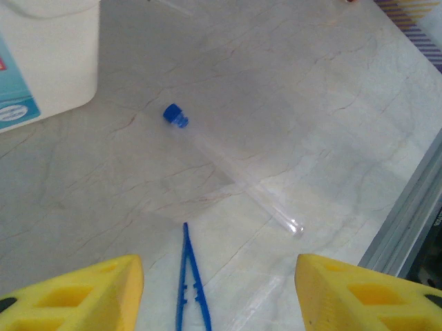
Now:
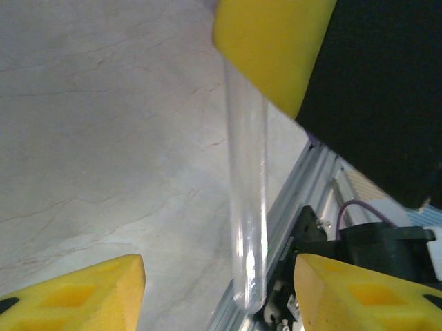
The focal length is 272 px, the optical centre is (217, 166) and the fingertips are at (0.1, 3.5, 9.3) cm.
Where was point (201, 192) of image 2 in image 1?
[332, 153]
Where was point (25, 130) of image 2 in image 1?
[189, 107]
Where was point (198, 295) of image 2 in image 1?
[340, 246]
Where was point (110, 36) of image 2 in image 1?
[237, 29]
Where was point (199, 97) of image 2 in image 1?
[321, 66]
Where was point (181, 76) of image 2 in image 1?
[301, 50]
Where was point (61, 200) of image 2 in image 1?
[217, 157]
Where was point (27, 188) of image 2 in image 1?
[194, 148]
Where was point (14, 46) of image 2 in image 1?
[177, 51]
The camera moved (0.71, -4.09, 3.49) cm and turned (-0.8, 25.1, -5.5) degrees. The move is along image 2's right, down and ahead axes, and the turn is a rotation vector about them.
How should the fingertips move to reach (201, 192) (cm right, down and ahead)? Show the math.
Same point in image 1: (332, 153)
Lens distortion: small
With the camera's turn undone = (332, 153) rotated by (0.8, -25.1, 5.5) degrees = (208, 155)
Disparity in y = 155 − 192 = -37 px
Pixels from centre = 155 − 166 = -11 px
Depth = (focal length × move down − pixels from centre × move ahead) ÷ disparity = (272 × (-4.09) − (-11) × 3.49) ÷ (-37) = (-1112.48 − (-38.39)) ÷ (-37) = -1074.09 ÷ (-37) = 29.0 cm
Right of the camera = (x − centre x) × depth ÷ focal length = (201 − 217) × 29.0 ÷ 272 = -1.7 cm
Down from the camera = (y − centre y) × depth ÷ focal length = (192 − 166) × 29.0 ÷ 272 = 2.8 cm
From the fingertips = (right, down, depth) − fingertips = (-1.7, 2.8, 29.0) − (0.1, 3.5, 9.3) = (-1.8, -0.7, 19.7) cm
Between the fingers? no
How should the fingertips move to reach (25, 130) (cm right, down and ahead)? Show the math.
Same point in image 1: (189, 107)
Lens distortion: small
With the camera's turn undone = (189, 107) rotated by (0.8, -25.1, 5.5) degrees = (61, 84)
Disparity in y = 84 − 130 = -46 px
Pixels from centre = 84 − 166 = -82 px
Depth = (focal length × move down − pixels from centre × move ahead) ÷ disparity = (272 × (-4.09) − (-82) × 3.49) ÷ (-46) = (-1112.48 − (-286.18)) ÷ (-46) = -826.3 ÷ (-46) = 18.0 cm
Right of the camera ≈ -12.9 cm
Down from the camera ≈ -2.4 cm
From the fingertips = (right, down, depth) − fingertips = (-12.9, -2.4, 18.0) − (0.1, 3.5, 9.3) = (-13.0, -5.9, 8.7) cm
Between the fingers? no
